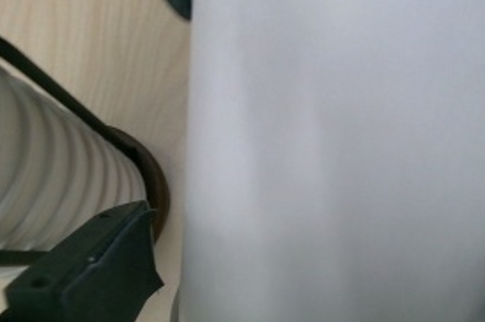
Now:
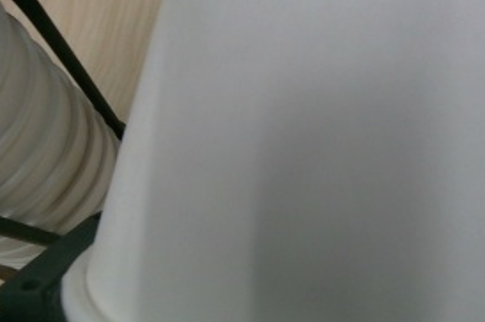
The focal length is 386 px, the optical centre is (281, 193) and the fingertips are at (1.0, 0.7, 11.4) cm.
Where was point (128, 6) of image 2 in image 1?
[109, 6]
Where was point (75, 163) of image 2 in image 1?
[81, 189]
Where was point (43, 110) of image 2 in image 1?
[43, 150]
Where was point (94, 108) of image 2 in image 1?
[90, 129]
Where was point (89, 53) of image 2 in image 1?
[79, 61]
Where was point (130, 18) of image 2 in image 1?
[113, 18]
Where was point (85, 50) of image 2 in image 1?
[76, 58]
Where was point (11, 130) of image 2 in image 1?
[18, 177]
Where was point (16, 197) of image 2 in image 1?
[35, 230]
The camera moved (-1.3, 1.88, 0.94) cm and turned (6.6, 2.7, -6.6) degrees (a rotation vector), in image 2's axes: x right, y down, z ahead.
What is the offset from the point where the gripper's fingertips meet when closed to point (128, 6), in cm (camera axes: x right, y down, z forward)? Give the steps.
In image 1: (109, 6)
Lens distortion: small
Corrected for the turn = (109, 6) rotated by (-6.6, -2.7, 6.6) degrees = (116, 36)
Shift in y = 36 − 6 = 30 px
Pixels from centre = 36 − 193 = -157 px
Depth = (focal length × move down − pixels from centre × move ahead) ÷ shift = (386 × 1.88 − (-157) × 0.94) ÷ 30 = (725.68 − (-147.58)) ÷ 30 = 873.26 ÷ 30 = 29.1 cm
Right of the camera ≈ -11.7 cm
Down from the camera ≈ -14.3 cm
Offset = (right, down, depth) − fingertips = (-11.7, -14.3, 29.1) − (1.0, 0.7, 11.4) = (-12.7, -15.0, 17.7) cm
Between the fingers? no
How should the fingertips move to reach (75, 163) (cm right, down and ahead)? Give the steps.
In image 1: (81, 189)
Lens distortion: small
Corrected for the turn = (81, 189) rotated by (-6.6, -2.7, 6.6) degrees = (56, 209)
Shift in y = 209 − 163 = 46 px
Pixels from centre = 209 − 193 = 16 px
Depth = (focal length × move down − pixels from centre × move ahead) ÷ shift = (386 × 1.88 − 16 × 0.94) ÷ 46 = (725.68 − 15.04) ÷ 46 = 710.64 ÷ 46 = 15.4 cm
Right of the camera = (x − centre x) × depth ÷ focal length = (75 − 281) × 15.4 ÷ 386 = -8.2 cm
Down from the camera = (y − centre y) × depth ÷ focal length = (163 − 193) × 15.4 ÷ 386 = -1.2 cm
Offset = (right, down, depth) − fingertips = (-8.2, -1.2, 15.4) − (1.0, 0.7, 11.4) = (-9.2, -1.9, 4.0) cm
Between the fingers? no
